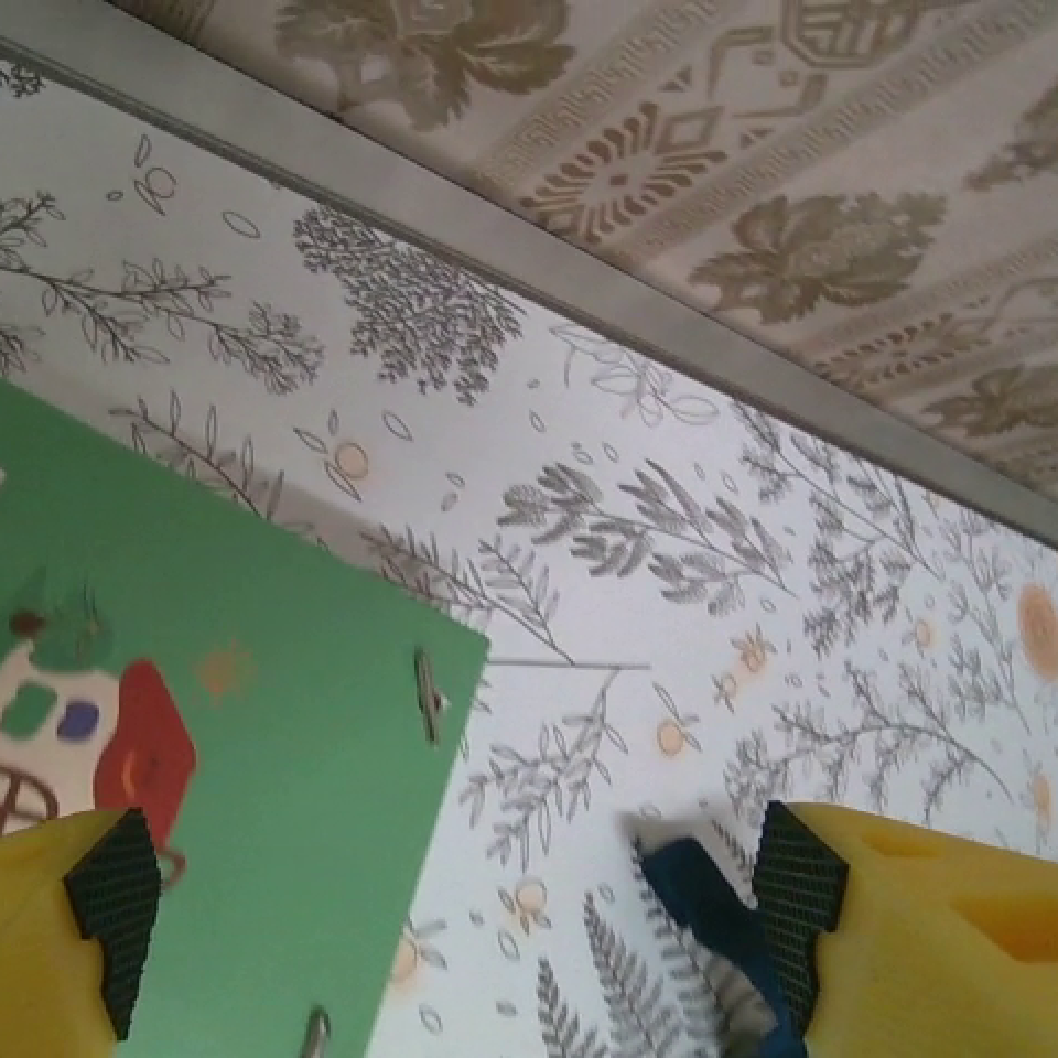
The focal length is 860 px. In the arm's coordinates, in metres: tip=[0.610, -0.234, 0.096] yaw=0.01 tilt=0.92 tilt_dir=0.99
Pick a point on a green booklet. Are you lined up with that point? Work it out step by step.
Green booklet: pixel (258, 684)
Spot straight below the gripper: (252, 823)
Offset right in the image ≈ -0.001 m
Offset up in the image ≈ 0.022 m
Image right, in the arm's axes = (cos(yaw), sin(yaw)) = (cos(0.01), sin(0.01)) = (1.000, 0.010)
Image up, in the arm's axes = (-sin(yaw), cos(yaw)) = (-0.010, 1.000)
Move = offset right × image right + offset up × image up = -0.001 × (1.000, 0.010) + 0.022 × (-0.010, 1.000) = (-0.001, 0.022) m
New position = tip + move = (0.610, -0.234) + (-0.001, 0.022) = (0.609, -0.212) m
Distance to move = √((-0.001)² + 0.022²) = 0.022 m
Lined up (within 0.02 m)? 0.022 ≥ 0.02, so no
